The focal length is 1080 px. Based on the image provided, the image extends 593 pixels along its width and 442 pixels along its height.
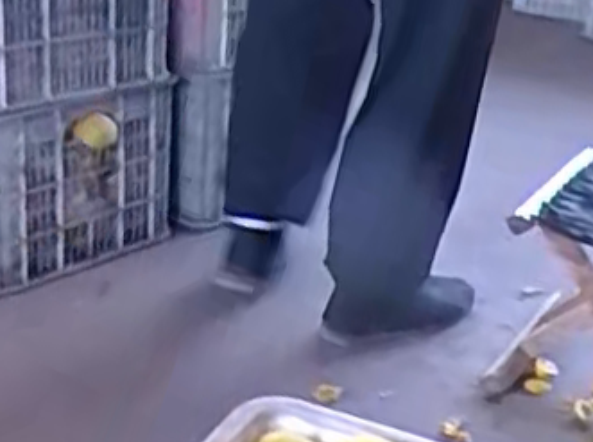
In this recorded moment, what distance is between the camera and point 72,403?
1.45 m

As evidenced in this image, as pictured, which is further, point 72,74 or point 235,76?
point 235,76

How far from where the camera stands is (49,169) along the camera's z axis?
149.1 centimetres

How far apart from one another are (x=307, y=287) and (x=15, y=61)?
48.5cm

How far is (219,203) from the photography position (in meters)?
1.66

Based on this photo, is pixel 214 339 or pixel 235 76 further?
pixel 235 76

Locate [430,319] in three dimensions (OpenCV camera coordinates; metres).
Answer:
(0.198, 0.145, 1.601)

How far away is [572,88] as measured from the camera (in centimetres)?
271.9

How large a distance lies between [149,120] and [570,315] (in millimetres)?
660

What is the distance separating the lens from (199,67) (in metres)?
1.60

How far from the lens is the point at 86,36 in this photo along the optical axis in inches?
56.28

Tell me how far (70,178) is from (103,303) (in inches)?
7.10

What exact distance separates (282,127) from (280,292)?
0.27 metres

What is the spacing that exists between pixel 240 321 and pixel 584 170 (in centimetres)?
49.6

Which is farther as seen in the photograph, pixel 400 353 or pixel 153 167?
pixel 153 167

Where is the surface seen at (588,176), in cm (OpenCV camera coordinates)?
(39.0, -6.0, 143.4)

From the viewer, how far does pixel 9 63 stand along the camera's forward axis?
4.529ft

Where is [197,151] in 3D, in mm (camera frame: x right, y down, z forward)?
(-151, -108, 1662)

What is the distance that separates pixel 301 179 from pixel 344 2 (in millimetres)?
291

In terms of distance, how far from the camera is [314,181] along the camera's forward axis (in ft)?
5.20

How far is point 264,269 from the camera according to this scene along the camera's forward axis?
4.885ft
